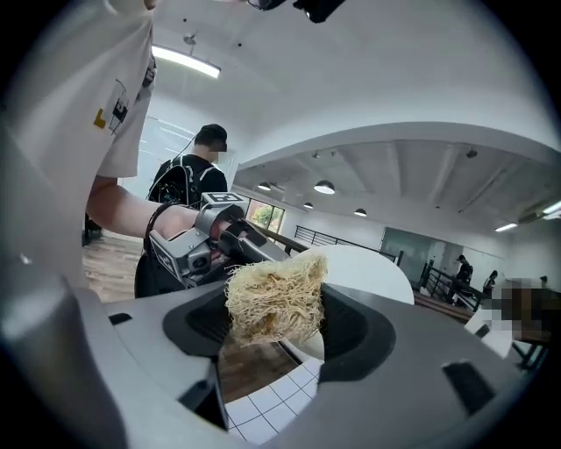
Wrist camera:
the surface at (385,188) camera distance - 4.15 m
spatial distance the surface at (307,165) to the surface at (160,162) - 4.35 m
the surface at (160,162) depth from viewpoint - 1.93 m
